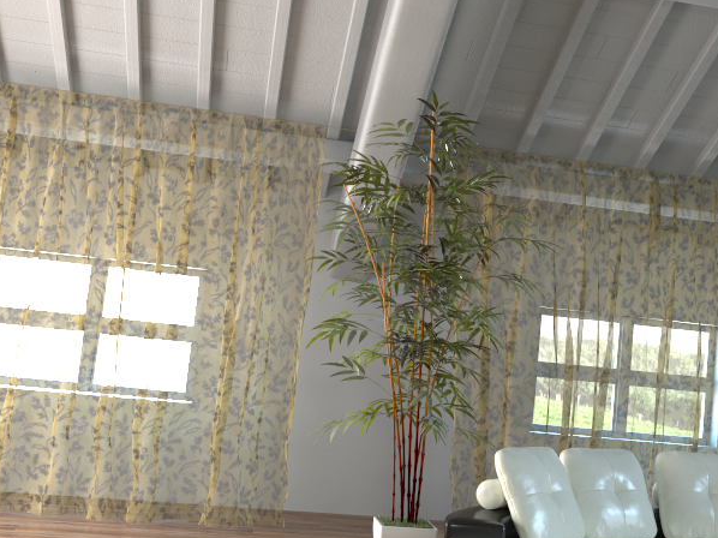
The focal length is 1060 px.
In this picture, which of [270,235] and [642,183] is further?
[270,235]

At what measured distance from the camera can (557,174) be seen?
12586mm

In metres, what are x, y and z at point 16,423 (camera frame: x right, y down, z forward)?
(-4.34, 1.95, 14.14)

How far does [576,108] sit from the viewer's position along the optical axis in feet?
22.5

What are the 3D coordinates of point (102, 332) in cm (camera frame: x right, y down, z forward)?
(-324, 79, 1394)

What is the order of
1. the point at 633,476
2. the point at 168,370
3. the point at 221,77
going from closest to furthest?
the point at 633,476 < the point at 221,77 < the point at 168,370

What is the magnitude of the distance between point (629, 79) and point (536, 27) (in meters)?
0.73

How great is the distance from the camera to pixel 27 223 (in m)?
14.7

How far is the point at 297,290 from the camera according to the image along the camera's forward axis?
13398 mm

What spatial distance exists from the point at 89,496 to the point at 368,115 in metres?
7.73

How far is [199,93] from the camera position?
22.4 feet

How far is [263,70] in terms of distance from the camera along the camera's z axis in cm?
669

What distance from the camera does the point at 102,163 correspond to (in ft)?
48.1

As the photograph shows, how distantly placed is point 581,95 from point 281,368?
295 inches

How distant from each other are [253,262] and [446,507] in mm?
5658

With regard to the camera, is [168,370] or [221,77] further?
[168,370]

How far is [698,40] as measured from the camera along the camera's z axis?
624 cm

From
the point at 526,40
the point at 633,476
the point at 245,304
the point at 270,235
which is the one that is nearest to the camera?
the point at 633,476

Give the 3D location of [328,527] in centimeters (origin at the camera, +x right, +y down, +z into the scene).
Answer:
(-19, 167, 699)

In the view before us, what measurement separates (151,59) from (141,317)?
7.85m

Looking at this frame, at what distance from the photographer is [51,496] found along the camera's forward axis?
45.1 feet

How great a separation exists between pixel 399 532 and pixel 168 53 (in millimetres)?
3190

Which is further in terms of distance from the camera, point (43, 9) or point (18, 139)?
point (18, 139)
